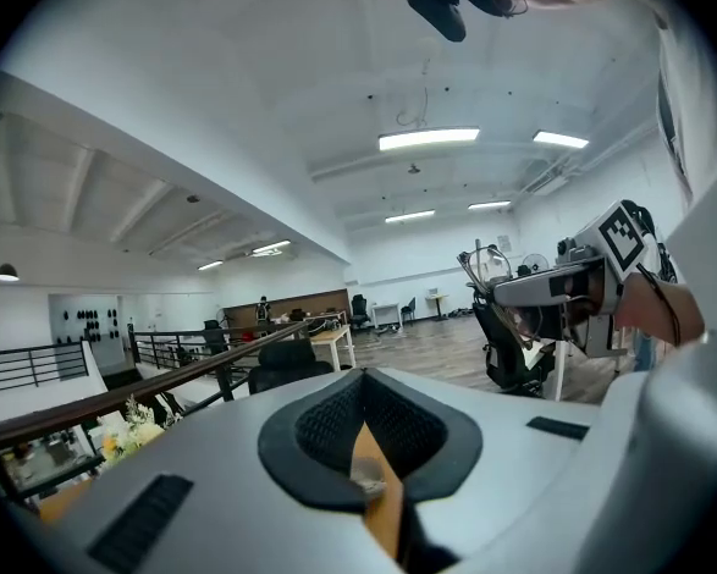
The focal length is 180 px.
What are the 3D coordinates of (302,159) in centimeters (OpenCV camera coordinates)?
(-96.9, -220.0, 271.2)

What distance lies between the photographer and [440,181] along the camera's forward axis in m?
3.871

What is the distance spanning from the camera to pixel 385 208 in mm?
4800

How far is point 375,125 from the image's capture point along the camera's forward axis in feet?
7.346

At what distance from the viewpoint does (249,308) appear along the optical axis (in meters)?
5.784

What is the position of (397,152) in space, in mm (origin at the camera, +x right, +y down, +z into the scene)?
(685, -2350, 2734)

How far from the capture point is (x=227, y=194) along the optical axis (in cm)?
117.4

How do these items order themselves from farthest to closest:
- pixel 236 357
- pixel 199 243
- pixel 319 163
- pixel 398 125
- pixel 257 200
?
pixel 199 243 → pixel 319 163 → pixel 398 125 → pixel 257 200 → pixel 236 357

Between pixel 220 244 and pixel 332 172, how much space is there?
4.266m

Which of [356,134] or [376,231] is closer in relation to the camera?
[356,134]

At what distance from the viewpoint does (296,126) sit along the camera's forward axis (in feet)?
6.641

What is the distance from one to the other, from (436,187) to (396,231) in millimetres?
1859

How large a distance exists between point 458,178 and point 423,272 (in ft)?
9.437

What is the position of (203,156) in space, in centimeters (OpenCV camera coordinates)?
(-106.5, -88.5, 86.8)

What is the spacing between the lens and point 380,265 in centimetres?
573.5

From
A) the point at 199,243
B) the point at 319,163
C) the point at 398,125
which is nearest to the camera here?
the point at 398,125

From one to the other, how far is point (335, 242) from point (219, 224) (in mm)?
2941

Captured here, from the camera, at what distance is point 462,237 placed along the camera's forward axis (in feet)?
17.531

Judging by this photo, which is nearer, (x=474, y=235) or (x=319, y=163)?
(x=319, y=163)

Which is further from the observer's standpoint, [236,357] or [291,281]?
[291,281]

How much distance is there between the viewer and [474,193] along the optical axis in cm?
430.5

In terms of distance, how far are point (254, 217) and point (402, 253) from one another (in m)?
4.677

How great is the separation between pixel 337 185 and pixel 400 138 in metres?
2.164
